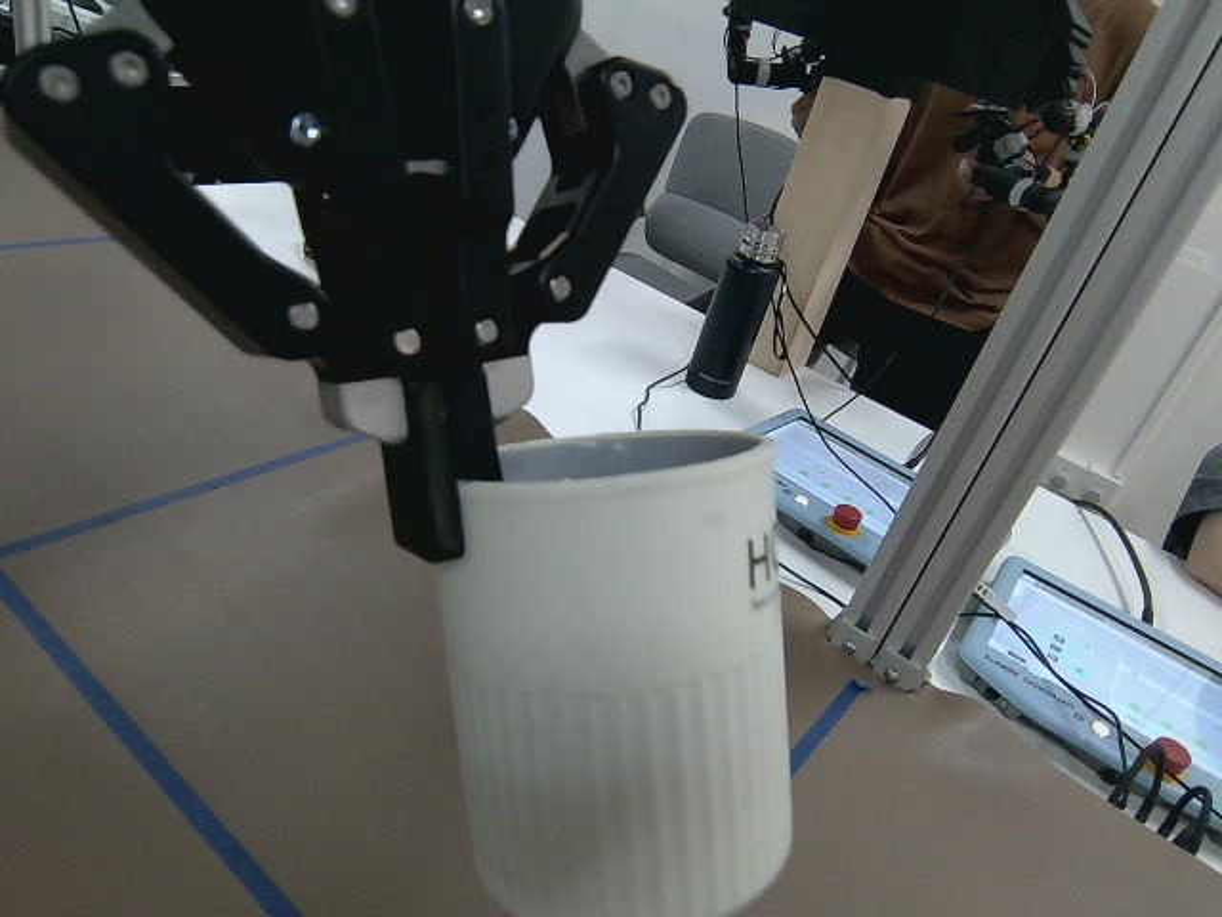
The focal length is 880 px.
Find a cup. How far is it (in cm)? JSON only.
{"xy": [608, 597], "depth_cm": 18.7}
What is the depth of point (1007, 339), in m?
0.490
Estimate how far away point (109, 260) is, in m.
0.833
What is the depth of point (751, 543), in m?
0.199
